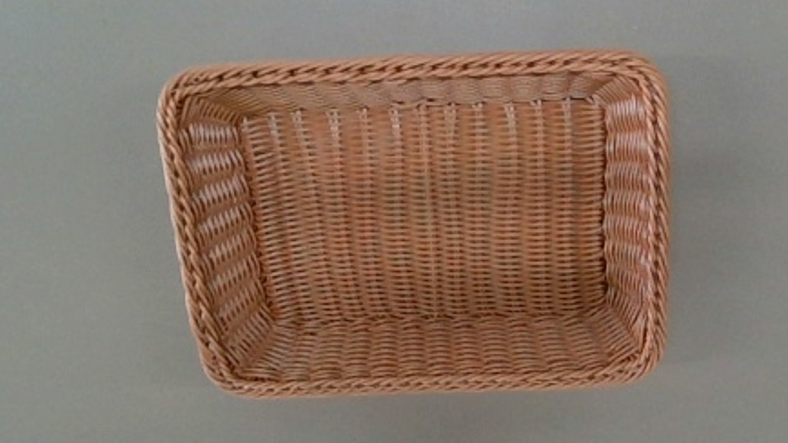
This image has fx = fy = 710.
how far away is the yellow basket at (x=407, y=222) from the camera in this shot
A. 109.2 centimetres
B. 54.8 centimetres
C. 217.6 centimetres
B
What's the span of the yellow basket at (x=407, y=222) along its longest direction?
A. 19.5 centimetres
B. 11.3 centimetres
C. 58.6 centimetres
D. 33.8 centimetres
D
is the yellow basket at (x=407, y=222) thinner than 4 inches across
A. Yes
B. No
B
